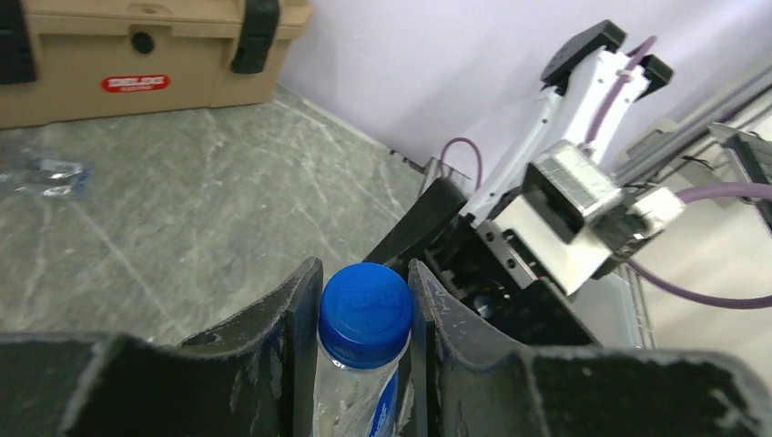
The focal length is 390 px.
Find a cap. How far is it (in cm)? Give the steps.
Location: (365, 309)
Edges: (365, 263), (365, 368)
Size in pixels = 368 − 263 = 105 px
Actual size ≈ 3.2 cm
Distance = focal length × actual size / size in pixels = 390 × 3.2 / 105 = 11.9 cm
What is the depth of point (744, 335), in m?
0.692
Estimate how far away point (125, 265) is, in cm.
42.9
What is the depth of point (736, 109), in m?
0.578
